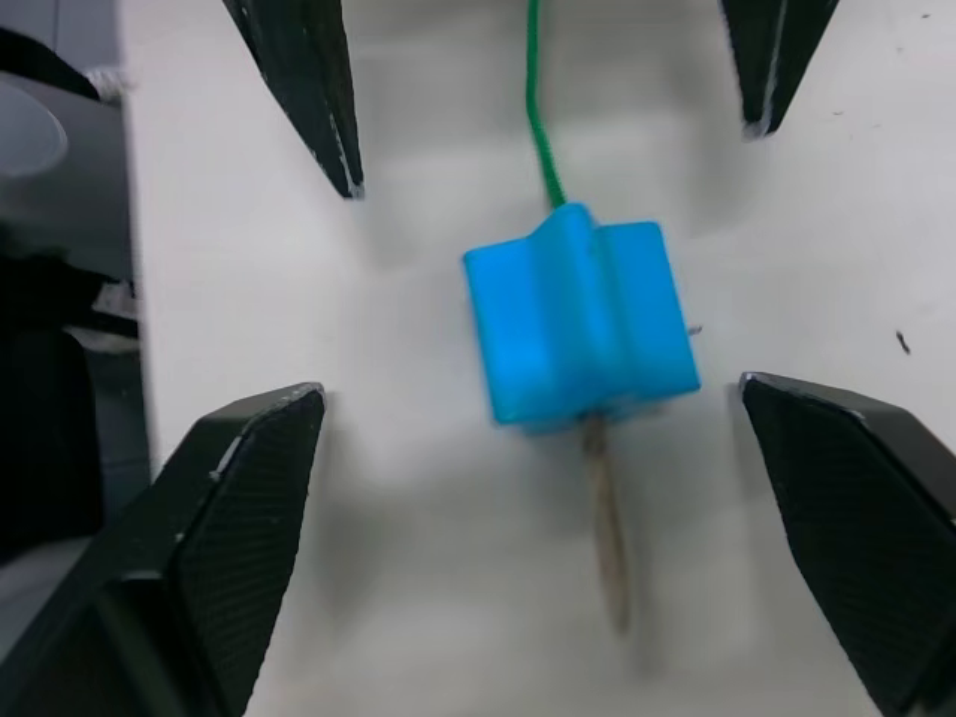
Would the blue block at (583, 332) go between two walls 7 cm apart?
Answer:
yes
